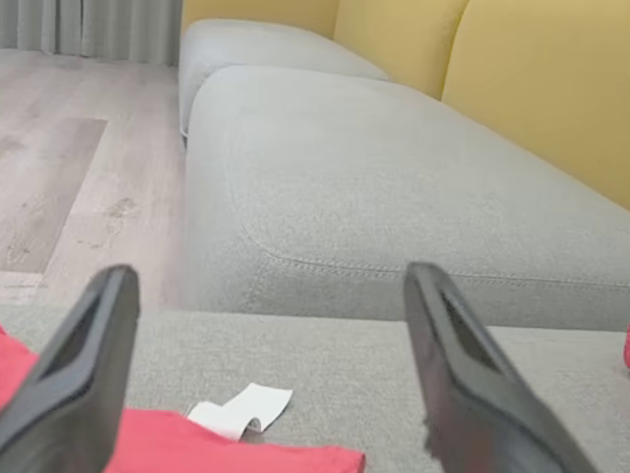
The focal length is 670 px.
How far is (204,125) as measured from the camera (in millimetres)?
1157

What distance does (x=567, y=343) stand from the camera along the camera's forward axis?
45.1cm

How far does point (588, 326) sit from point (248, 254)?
0.34 metres

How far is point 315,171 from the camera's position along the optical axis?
785mm

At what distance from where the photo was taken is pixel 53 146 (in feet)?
6.20

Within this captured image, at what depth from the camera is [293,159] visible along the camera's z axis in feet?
2.70

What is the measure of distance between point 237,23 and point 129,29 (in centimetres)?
121.9

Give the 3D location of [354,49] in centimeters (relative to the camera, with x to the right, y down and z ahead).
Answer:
(13.8, -66.8, 240.0)

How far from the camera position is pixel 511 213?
74.5cm

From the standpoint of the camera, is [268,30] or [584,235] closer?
[584,235]

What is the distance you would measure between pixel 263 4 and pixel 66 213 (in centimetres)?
164.8

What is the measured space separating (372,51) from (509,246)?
160.3cm

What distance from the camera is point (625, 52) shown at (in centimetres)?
103.0

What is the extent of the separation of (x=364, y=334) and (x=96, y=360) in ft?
1.17

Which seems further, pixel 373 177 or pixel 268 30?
pixel 268 30

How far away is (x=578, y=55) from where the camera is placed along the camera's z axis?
1.14 metres

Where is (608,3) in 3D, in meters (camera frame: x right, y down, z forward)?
(0.469, -0.374, 1.095)

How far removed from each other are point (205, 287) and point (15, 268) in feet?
2.16

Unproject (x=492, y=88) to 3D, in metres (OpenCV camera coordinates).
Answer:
(0.368, -0.310, 1.421)

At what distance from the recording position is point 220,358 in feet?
1.20
